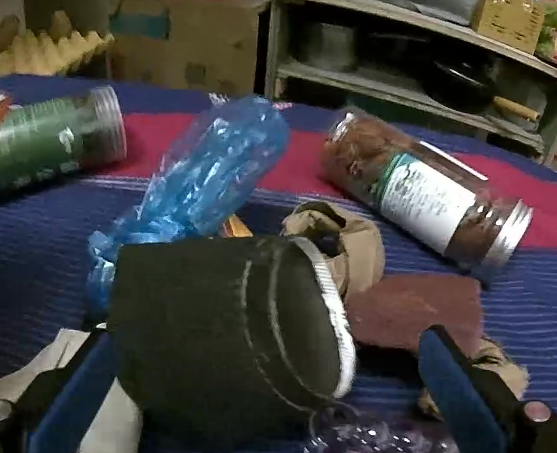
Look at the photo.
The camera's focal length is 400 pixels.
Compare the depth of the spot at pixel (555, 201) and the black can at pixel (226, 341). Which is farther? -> The spot at pixel (555, 201)
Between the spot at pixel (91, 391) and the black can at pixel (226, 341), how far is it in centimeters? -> 4.3 cm
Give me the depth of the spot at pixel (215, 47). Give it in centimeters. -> 72.5 cm
